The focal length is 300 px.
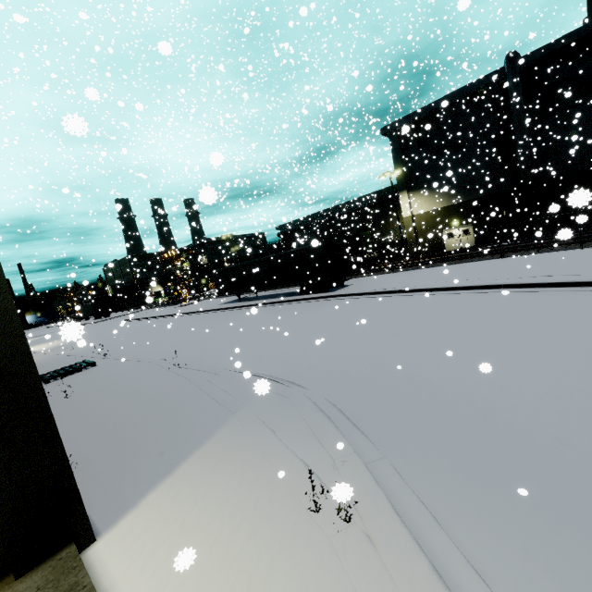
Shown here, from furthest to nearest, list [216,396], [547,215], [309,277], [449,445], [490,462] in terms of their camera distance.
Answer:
[547,215] > [309,277] > [216,396] > [449,445] > [490,462]

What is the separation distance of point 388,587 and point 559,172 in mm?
36229

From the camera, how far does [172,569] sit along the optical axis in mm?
3010

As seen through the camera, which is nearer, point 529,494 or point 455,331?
point 529,494

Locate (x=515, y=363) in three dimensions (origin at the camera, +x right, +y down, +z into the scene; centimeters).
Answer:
(449, 137, 605)

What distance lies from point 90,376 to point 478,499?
46.5ft

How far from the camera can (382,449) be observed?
14.5ft

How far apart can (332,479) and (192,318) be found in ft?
82.7

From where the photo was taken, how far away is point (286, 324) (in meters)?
15.1

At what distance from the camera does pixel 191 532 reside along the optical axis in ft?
11.1

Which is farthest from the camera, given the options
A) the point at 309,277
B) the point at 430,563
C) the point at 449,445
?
the point at 309,277

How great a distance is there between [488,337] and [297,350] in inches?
223

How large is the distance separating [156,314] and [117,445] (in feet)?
119

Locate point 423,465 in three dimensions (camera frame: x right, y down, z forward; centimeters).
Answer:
(170, 227, 395)

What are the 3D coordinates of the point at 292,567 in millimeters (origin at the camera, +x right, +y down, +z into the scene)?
(-30, 2526, 2754)

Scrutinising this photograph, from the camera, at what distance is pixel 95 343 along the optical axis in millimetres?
24984

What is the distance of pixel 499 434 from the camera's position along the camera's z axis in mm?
4195

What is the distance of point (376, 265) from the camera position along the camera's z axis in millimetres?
34406

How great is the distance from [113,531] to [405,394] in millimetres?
5002

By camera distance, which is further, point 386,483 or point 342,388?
point 342,388

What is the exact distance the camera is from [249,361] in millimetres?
10344

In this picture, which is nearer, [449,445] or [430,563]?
[430,563]

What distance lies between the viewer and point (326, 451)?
424 centimetres
